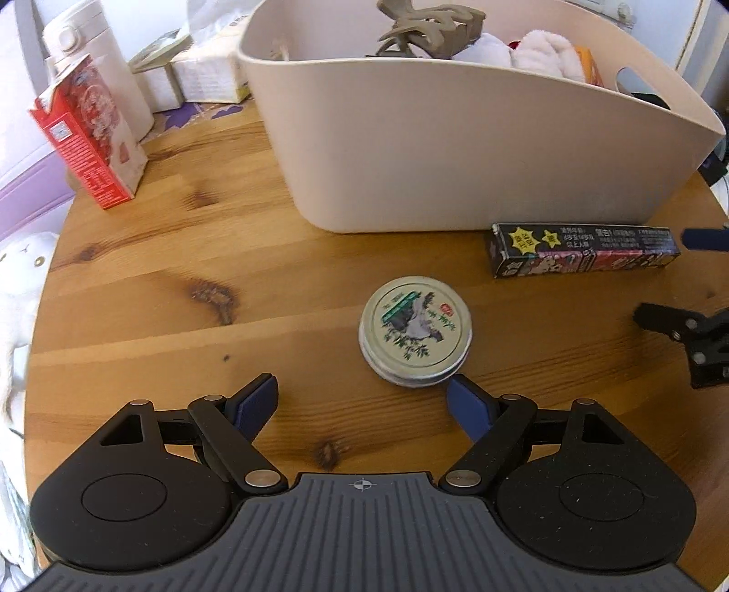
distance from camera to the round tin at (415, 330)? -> 153 mm, roughly.
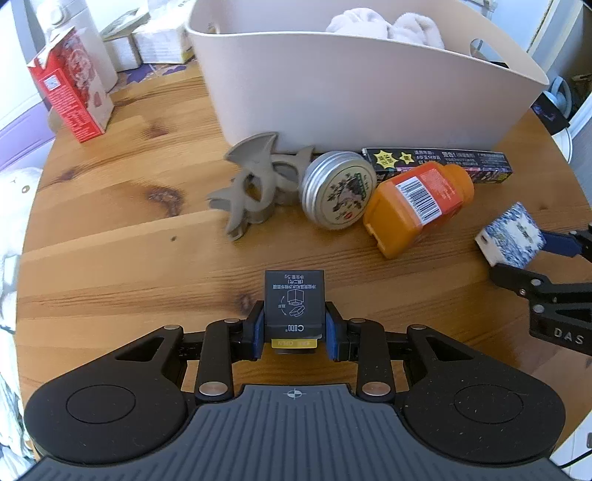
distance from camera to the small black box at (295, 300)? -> 129 mm, roughly.
